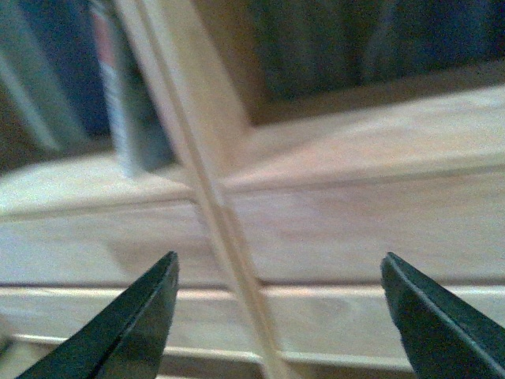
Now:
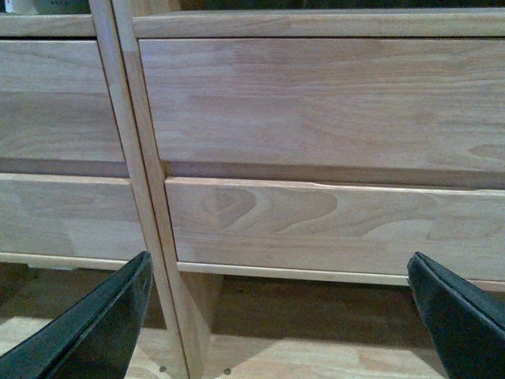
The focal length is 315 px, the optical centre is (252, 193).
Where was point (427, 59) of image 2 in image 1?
out of view
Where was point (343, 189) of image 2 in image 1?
hidden
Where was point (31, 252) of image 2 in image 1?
hidden
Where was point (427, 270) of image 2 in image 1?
on the gripper
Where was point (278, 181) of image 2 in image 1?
[368, 288]
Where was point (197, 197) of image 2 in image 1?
[293, 304]
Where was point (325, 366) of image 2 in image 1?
out of view
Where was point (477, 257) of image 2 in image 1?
out of view
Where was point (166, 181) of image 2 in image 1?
[264, 294]
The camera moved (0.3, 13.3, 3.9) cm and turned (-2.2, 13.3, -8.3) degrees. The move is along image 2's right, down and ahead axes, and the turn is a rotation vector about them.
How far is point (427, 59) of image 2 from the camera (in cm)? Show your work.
Same point in image 1: out of view, so can't triangulate
Estimated depth ≈ 29.0 cm
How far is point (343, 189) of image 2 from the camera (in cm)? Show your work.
Same point in image 1: hidden, so can't triangulate
Estimated depth ≈ 37.6 cm
